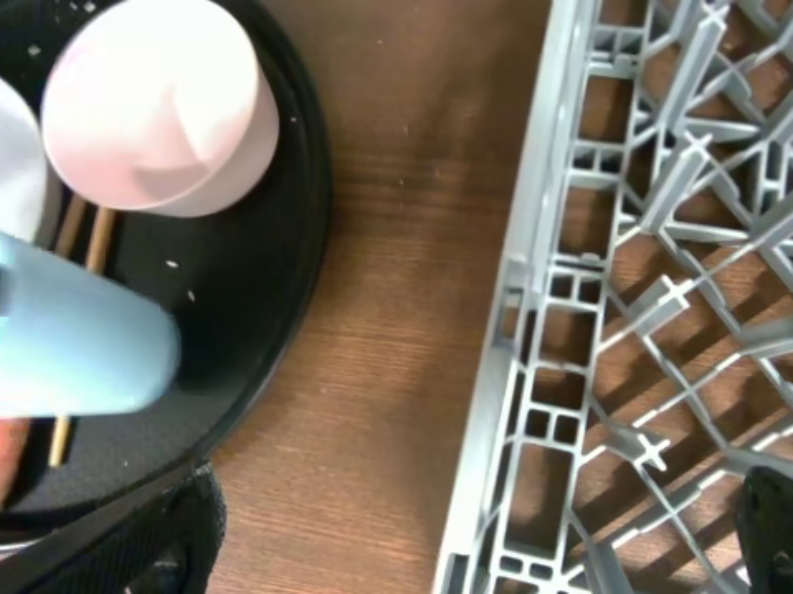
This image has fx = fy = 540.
Compared with the right side of the image, does the left side show less or more of the chopstick at (104, 238)?
more
If this photo were rotated 90 degrees clockwise, would the chopstick at (104, 238) end up nearer the bottom or top?
top
